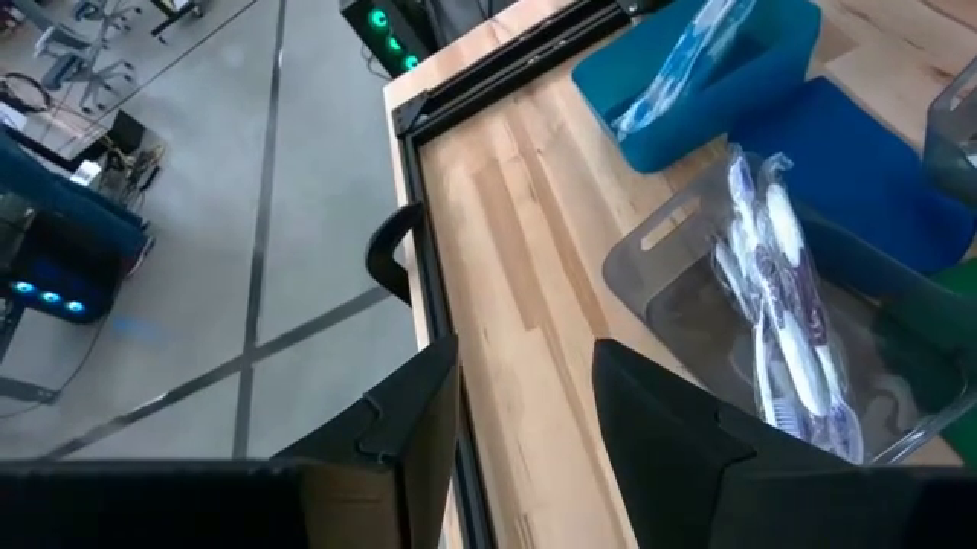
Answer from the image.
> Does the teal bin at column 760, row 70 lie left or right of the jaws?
Right.
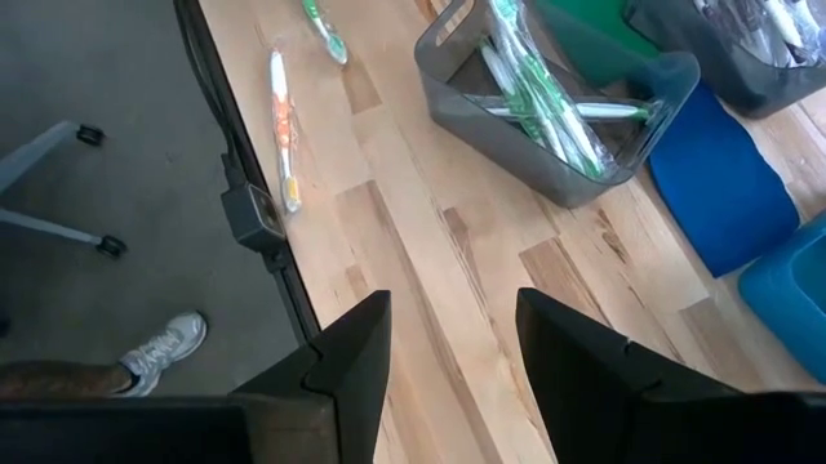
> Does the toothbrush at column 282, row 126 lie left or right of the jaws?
Left.
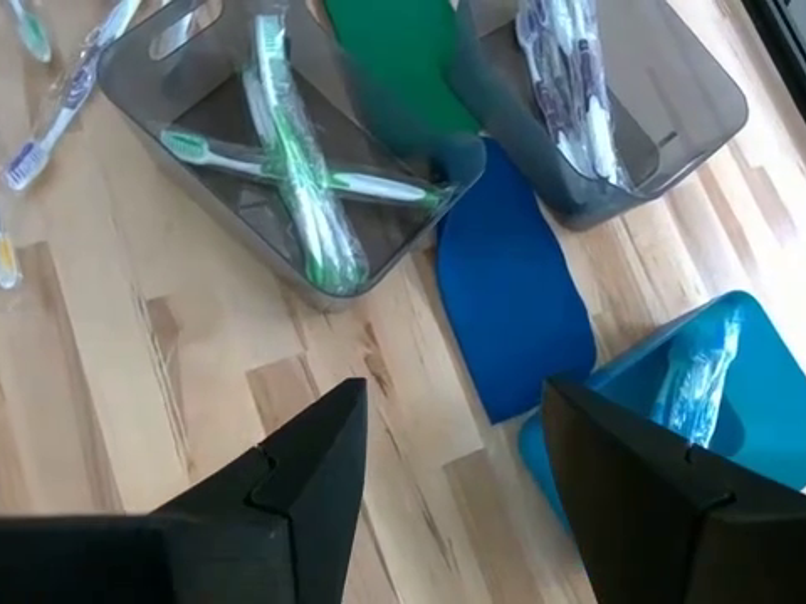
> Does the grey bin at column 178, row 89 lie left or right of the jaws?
Left.
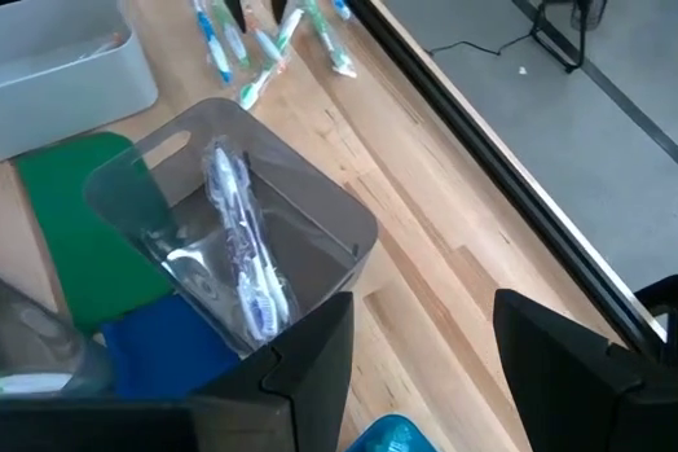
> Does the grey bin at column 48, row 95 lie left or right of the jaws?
Left.
